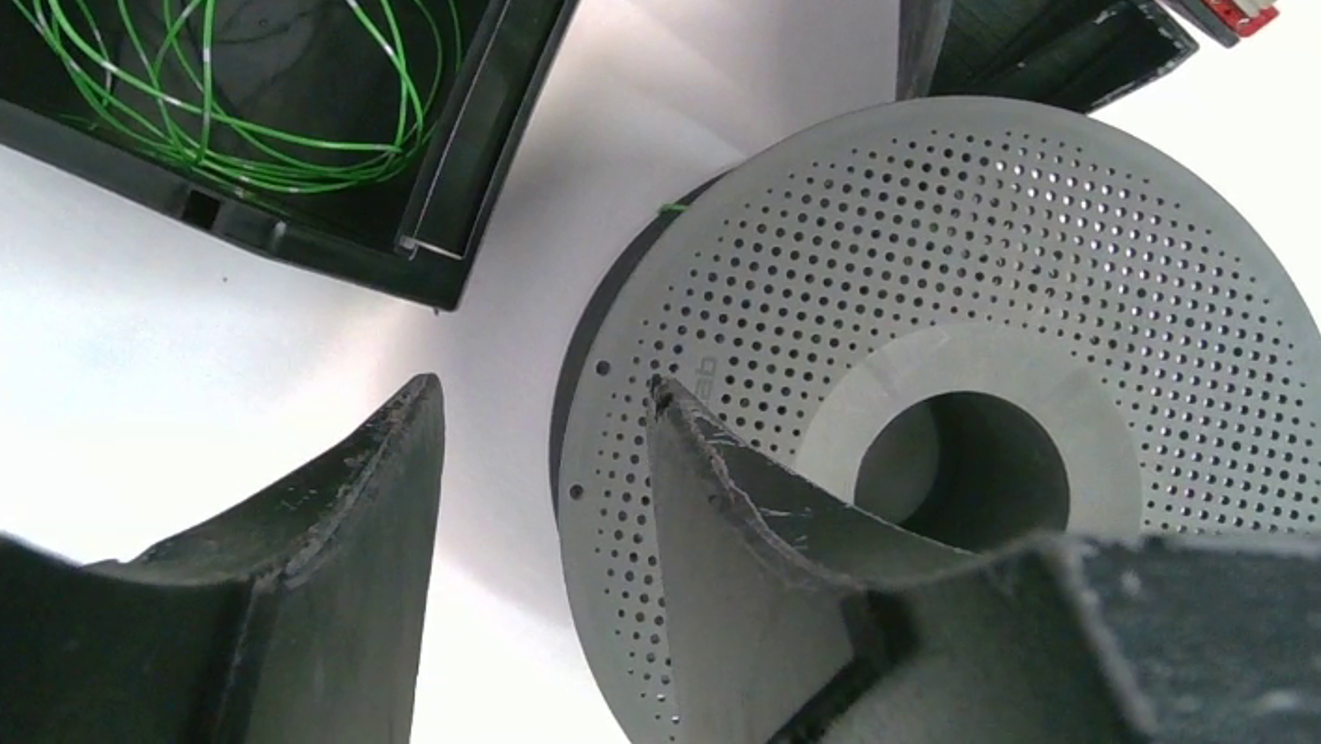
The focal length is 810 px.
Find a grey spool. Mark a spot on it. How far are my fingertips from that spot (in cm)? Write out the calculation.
Where the fingertips would meet: at (545, 394), depth ~ 14.9 cm
Grey spool: at (965, 258), depth ~ 19.3 cm
Ahead = object depth - fingertip depth = 19.3 - 14.9 = 4.4 cm
Right of the fingertips ~ 10.1 cm
Down from the fingertips ~ -2.7 cm
Straight-line distance = sqrt(ahead**2 + right**2 + down**2) = sqrt(4.4**2 + 10.1**2 + (-2.7)**2) = 11.3 cm
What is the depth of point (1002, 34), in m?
0.209
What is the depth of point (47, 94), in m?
0.242
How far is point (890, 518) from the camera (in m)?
0.236
